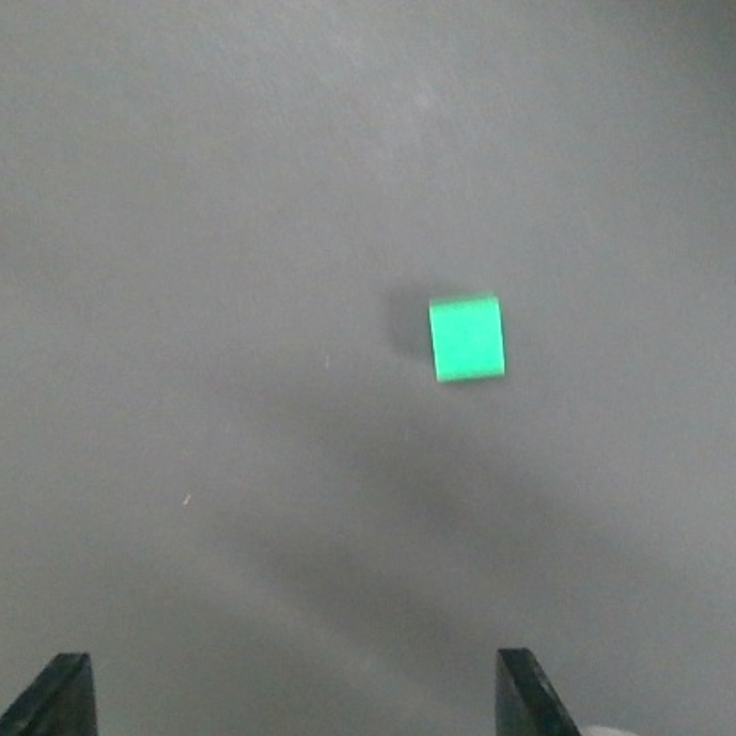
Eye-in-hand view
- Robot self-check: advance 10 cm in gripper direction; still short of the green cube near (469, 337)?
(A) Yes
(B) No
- A
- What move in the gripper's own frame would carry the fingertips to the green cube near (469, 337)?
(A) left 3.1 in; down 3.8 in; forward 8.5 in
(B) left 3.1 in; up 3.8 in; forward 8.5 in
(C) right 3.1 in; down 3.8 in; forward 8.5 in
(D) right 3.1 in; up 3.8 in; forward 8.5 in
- D
